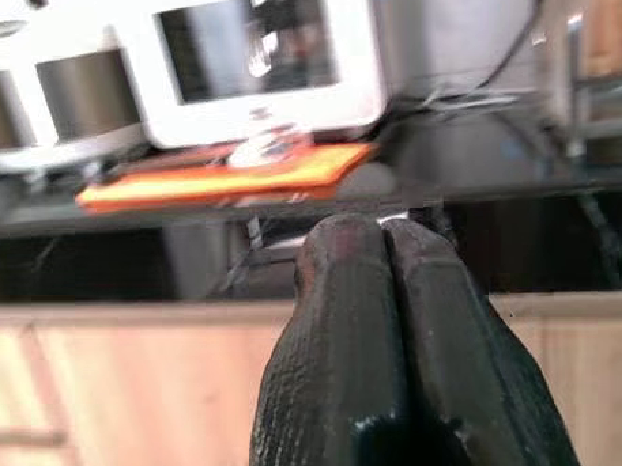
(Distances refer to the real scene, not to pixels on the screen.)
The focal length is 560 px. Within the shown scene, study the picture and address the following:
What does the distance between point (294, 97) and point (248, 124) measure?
74 millimetres

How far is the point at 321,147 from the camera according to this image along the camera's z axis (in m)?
0.656

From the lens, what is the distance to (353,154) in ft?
1.958

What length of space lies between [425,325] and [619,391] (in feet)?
1.639

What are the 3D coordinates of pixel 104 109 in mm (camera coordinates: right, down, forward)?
(-286, -172, 773)

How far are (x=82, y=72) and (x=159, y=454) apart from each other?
1.641 feet

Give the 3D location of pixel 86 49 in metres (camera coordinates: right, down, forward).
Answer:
(-0.304, -0.249, 0.753)

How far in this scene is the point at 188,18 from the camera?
67.9cm

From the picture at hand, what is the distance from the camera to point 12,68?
2.383 ft

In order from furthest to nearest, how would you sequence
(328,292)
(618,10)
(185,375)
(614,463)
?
(185,375)
(614,463)
(618,10)
(328,292)

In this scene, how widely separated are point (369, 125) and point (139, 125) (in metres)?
0.349

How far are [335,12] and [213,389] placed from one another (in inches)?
17.40

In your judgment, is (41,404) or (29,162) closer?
(41,404)

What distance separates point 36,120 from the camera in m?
0.750

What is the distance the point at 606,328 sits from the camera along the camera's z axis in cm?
45.4

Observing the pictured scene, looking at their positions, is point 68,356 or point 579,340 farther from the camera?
point 68,356

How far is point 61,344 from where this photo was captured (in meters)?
0.639

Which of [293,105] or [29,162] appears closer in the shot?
[293,105]

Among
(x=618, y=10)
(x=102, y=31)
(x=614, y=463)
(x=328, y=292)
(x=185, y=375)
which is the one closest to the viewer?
(x=328, y=292)

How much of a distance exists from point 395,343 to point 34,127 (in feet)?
2.625

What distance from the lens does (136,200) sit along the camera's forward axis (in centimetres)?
60.9

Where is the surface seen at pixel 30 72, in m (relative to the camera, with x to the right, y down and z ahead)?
(-0.366, -0.210, 0.730)

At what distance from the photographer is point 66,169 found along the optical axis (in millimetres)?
811
